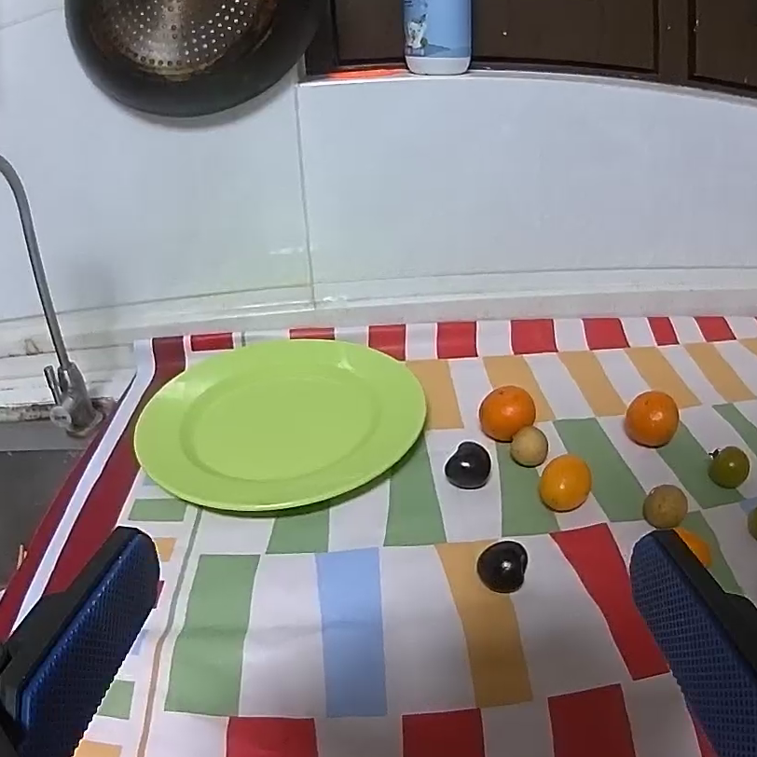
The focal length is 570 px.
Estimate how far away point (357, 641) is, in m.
0.262
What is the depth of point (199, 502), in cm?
33.0
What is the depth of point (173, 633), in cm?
26.3
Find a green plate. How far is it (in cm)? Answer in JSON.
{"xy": [305, 419], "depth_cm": 43.2}
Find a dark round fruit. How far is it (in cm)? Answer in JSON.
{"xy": [502, 562], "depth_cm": 28.3}
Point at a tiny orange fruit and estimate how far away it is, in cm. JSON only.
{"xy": [564, 487], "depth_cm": 32.9}
